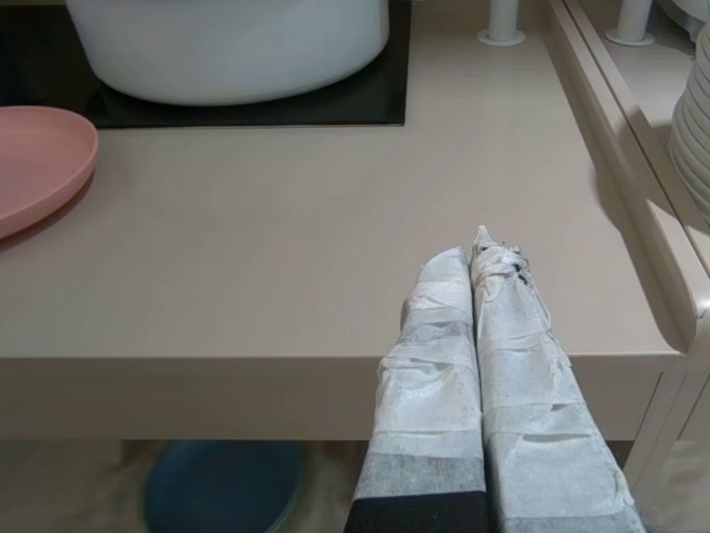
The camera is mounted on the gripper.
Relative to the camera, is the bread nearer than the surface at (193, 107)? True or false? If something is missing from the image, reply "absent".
absent
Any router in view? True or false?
false
Locate the blue plate with one point. If something is missing from the image, reply "absent".
(220, 498)
